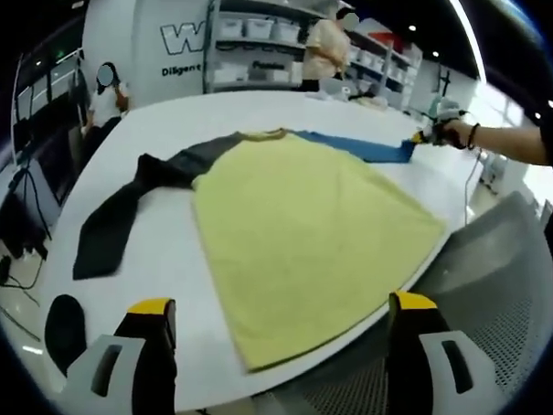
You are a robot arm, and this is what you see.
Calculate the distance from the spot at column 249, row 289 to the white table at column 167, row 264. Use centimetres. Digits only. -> 9.3
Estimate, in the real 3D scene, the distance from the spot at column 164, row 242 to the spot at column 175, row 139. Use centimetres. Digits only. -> 32.2
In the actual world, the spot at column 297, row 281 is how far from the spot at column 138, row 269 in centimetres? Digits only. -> 17.4
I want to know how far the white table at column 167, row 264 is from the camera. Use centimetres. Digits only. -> 17.9
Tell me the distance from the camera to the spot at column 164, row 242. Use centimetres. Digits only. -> 19.9
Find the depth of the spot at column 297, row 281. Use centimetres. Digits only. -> 18.2
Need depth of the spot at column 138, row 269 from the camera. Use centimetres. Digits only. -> 16.7
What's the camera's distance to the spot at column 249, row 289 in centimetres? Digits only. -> 17.2
